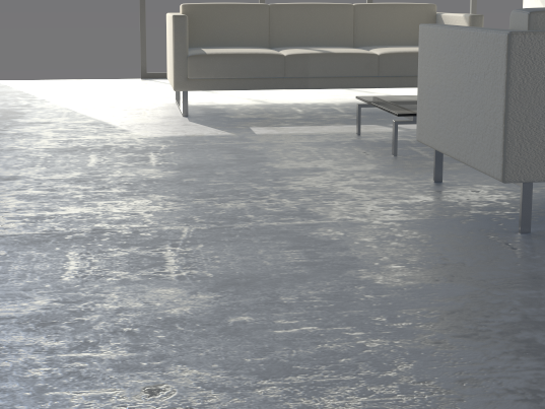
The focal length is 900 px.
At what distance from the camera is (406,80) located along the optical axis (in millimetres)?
5401

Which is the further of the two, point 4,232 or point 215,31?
point 215,31

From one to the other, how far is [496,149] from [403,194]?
600mm

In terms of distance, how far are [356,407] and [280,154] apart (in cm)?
250

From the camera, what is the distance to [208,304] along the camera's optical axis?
6.75 ft

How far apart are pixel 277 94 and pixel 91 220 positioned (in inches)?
148

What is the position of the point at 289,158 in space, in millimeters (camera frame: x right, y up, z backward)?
(74, 198, -3890)

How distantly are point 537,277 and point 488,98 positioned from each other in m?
0.65

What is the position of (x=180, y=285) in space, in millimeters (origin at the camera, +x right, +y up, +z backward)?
(-223, -195, -2191)

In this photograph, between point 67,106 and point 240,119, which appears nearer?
point 240,119

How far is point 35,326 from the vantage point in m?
1.92

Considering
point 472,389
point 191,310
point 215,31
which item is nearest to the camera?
point 472,389

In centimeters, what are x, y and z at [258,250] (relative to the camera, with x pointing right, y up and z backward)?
(-4, -12, -250)

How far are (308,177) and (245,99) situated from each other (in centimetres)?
271

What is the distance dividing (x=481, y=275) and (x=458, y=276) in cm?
6

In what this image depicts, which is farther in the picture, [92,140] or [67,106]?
[67,106]

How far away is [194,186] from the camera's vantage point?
332 cm

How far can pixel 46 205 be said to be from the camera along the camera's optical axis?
3.01 meters

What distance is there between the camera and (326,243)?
8.44 ft

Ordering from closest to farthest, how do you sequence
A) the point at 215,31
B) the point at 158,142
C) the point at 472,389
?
the point at 472,389 < the point at 158,142 < the point at 215,31

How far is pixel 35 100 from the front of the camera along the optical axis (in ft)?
19.8

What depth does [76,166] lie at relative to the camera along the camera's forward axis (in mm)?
3691

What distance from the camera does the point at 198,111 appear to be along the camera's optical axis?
5506 millimetres
